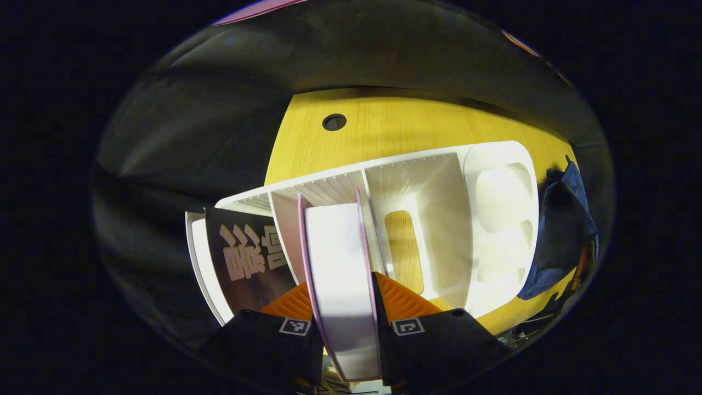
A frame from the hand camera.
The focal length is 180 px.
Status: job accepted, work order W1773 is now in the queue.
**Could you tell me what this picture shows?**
A gripper with orange fingers is holding a thick book with pinkish covers at a white compartmented organizer, seen through a wide-angle lens.

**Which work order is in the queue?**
W1773

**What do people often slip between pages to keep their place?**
A bookmark

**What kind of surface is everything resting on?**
It looks like a yellowish wood-grain tabletop with a small round dark hole in it.

**The yellow wooden table at 416,127 is how far from the camera?**
approximately 318 millimetres

**Is the white bookshelf at 439,219 less than 300 millimetres out from the lens? Write 1 for yes and 0 for no.**
1

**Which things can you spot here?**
I can see a white divided organizer, a book held between orange gripper fingers, a dark book with large pale characters, and some dark blue fabric.

